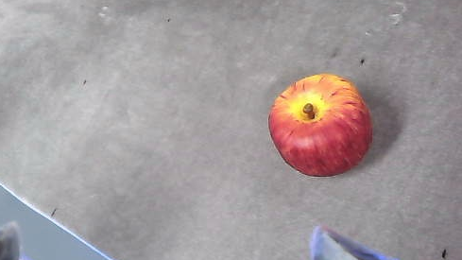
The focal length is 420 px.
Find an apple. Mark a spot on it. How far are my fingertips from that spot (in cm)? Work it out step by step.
Where the fingertips would meet: at (168, 238), depth ≈ 13.4 cm
Apple: at (319, 119), depth ≈ 29.4 cm
Forward = object depth - fingertip depth = 29.4 - 13.4 = 16.0 cm
Right of the fingertips ≈ 10.4 cm
Down from the fingertips ≈ -5.1 cm
Straight-line distance = √(forward² + right² + down²) = √(16.0² + 10.4² + (-5.1)²) = 19.8 cm
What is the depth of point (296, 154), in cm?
30.2
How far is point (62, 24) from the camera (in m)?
0.571
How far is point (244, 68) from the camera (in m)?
0.413
